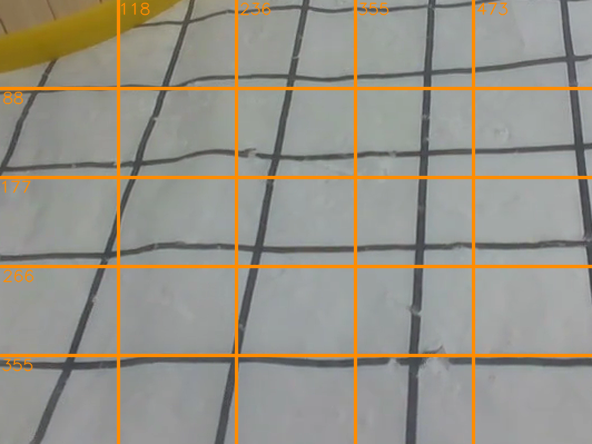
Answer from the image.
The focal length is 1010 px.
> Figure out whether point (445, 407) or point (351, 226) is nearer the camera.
Point (445, 407)
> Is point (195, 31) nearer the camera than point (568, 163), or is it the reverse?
Point (568, 163)
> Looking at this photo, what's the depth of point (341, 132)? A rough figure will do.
0.33 m
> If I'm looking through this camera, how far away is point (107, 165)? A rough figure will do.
0.34 m
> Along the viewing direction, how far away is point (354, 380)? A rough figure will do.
0.27 m
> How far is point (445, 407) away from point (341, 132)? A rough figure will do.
0.11 m
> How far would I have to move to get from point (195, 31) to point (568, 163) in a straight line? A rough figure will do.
0.16 m
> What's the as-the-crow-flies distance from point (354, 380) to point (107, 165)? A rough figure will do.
0.12 m
